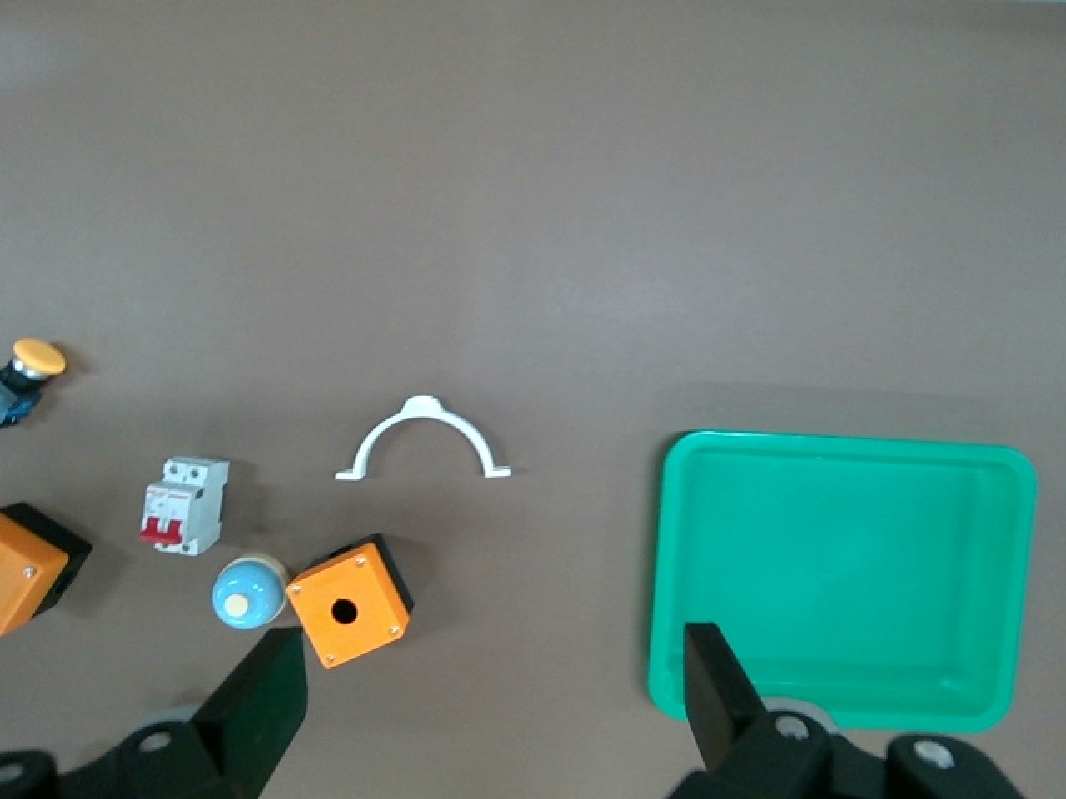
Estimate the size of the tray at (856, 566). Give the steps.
Actual span ~ 32.7 cm
Opposite edges: (657, 572), (1023, 592)
Apparent span = sqrt((1023 - 657)**2 + (592 - 572)**2) = 367 px
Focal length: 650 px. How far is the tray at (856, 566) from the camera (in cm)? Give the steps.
Depth = focal length * actual span / apparent span = 650 * 32.7 / 367 = 57.9 cm
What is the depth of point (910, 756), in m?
0.10
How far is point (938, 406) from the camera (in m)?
0.59
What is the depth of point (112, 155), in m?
0.56
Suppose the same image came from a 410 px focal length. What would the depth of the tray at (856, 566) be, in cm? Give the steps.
Depth = focal length * actual span / apparent span = 410 * 32.7 / 367 = 36.5 cm
